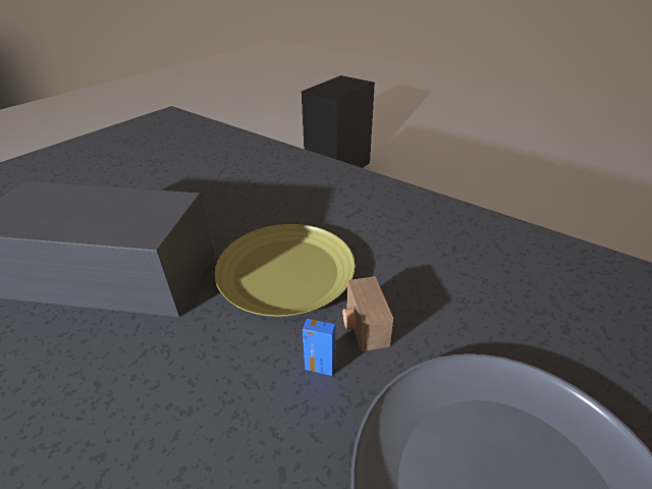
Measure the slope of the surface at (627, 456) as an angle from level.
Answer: 26°
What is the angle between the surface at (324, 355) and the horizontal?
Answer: 90°
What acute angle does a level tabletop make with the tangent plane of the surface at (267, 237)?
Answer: 27°
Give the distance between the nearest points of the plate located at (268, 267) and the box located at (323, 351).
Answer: 2 inches
